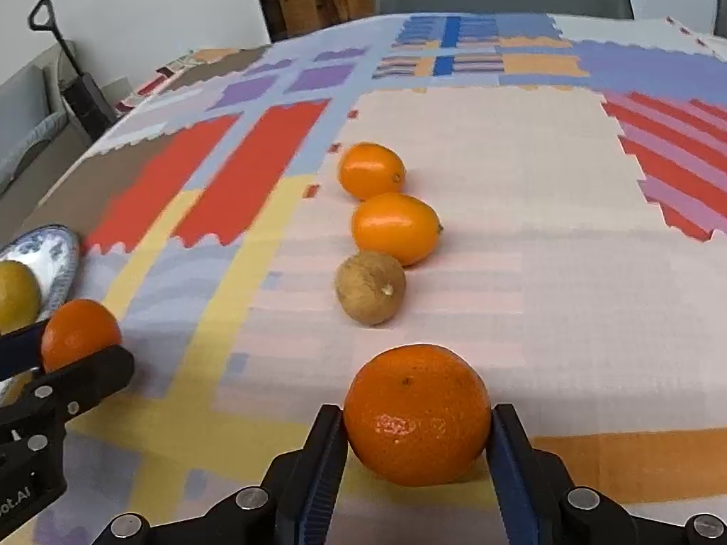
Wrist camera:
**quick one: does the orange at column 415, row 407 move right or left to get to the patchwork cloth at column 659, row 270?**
right

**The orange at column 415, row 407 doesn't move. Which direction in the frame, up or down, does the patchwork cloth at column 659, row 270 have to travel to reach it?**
down

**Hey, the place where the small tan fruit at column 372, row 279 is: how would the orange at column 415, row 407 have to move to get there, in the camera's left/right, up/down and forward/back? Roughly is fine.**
16mm to the left, 33mm up, 56mm forward

